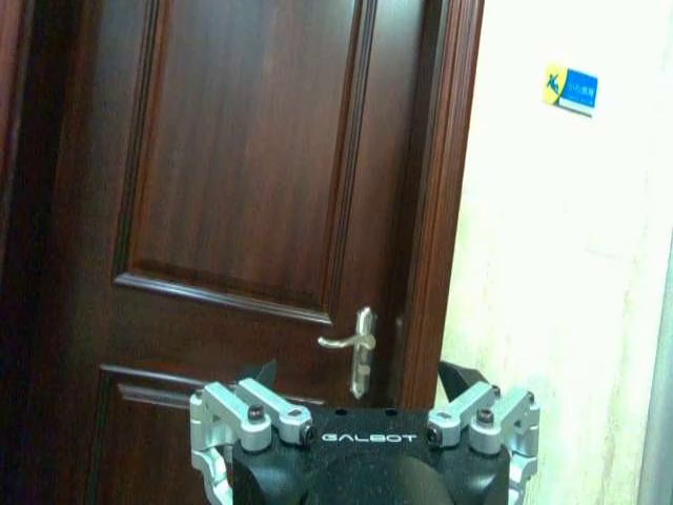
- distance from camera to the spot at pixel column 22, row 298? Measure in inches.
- About 23.0 inches.
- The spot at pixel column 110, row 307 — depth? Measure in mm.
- 655 millimetres from the camera.
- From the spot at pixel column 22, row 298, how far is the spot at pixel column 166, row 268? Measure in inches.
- Somewhere around 8.9 inches.
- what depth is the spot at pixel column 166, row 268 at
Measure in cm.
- Roughly 67.4 centimetres.
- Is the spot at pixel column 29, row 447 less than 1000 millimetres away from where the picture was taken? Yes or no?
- Yes
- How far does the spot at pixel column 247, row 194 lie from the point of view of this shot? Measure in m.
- Approximately 0.695 metres.
